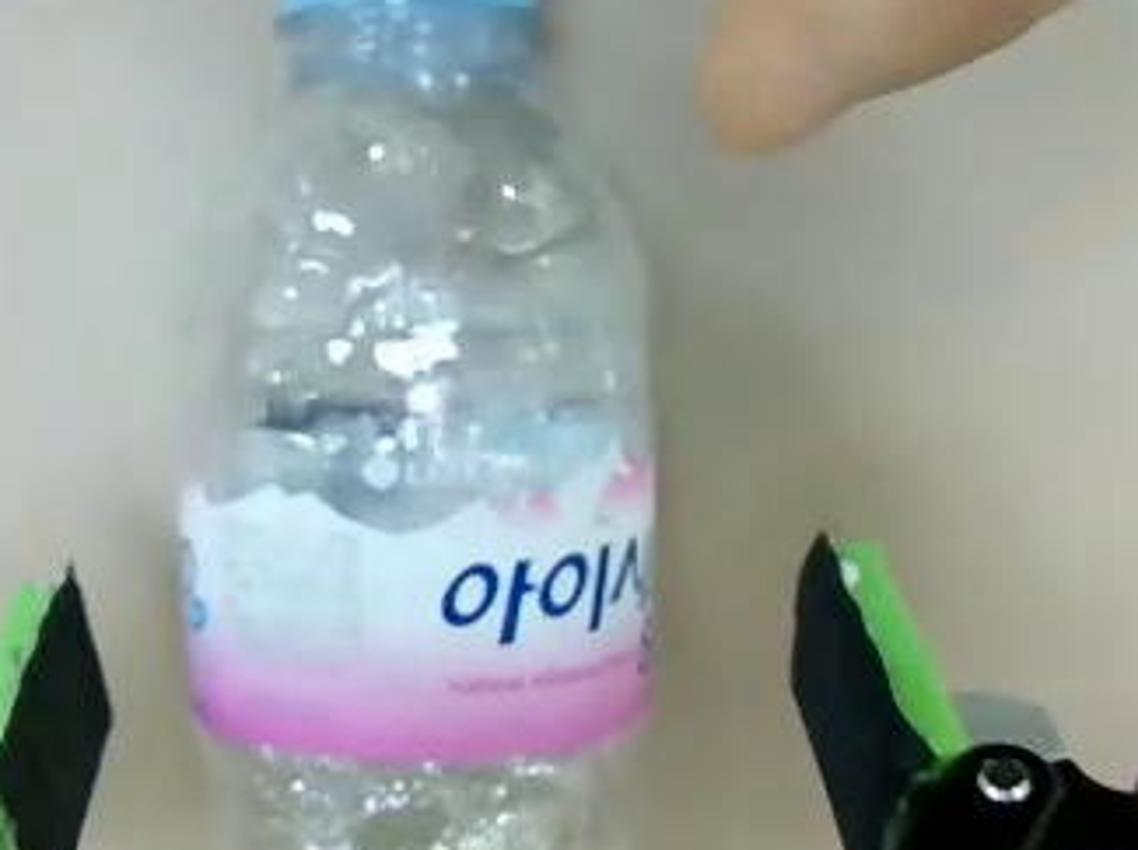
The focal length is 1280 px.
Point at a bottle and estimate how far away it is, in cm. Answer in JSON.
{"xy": [418, 508], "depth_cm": 12.5}
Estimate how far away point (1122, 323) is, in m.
0.18
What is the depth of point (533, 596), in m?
0.12
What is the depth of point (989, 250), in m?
0.18
